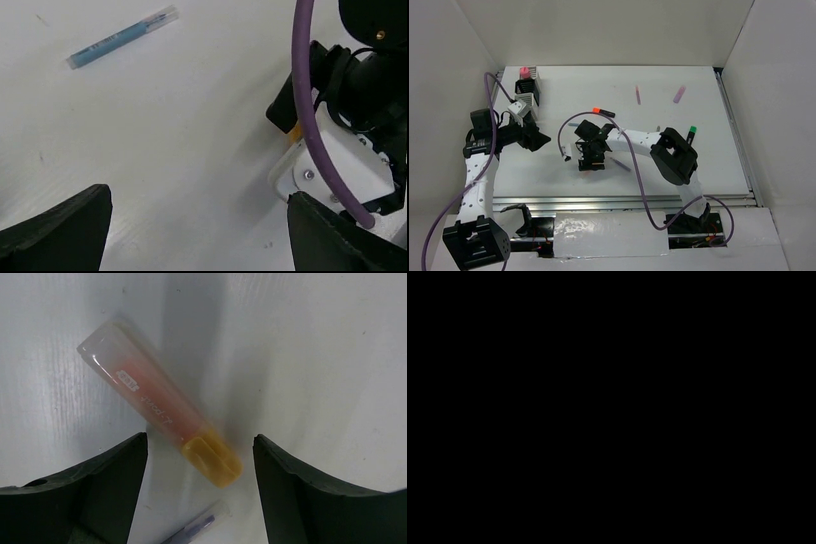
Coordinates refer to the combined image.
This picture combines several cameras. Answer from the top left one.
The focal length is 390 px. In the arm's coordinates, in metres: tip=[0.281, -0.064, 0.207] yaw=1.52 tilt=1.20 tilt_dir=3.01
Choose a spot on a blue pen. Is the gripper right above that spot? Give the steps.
Blue pen: at (122, 36)
Spot straight below the gripper: (157, 242)
Error right in the image ≈ -0.045 m
Error up in the image ≈ 0.188 m
Image right, in the arm's axes = (cos(yaw), sin(yaw)) = (cos(1.52), sin(1.52)) = (0.051, 0.999)
Image up, in the arm's axes = (-sin(yaw), cos(yaw)) = (-0.999, 0.051)
Move = error right × image right + error up × image up = -0.045 × (0.051, 0.999) + 0.188 × (-0.999, 0.051) = (-0.190, -0.035) m
New position = tip + move = (0.281, -0.064) + (-0.190, -0.035) = (0.091, -0.099) m
Length of the move = √((-0.190)² + (-0.035)²) = 0.193 m
Lined up (within 0.02 m)? 0.193 ≥ 0.02, so no
